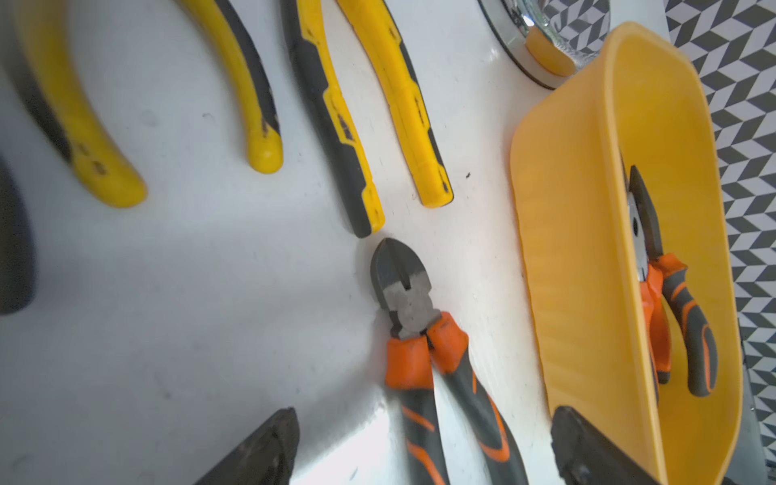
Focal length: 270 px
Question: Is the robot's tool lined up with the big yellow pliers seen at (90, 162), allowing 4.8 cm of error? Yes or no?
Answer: no

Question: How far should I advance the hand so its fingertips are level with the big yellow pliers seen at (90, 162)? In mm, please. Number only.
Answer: 13

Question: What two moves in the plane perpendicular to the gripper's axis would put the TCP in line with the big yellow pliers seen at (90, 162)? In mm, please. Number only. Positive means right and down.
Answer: [-85, -77]

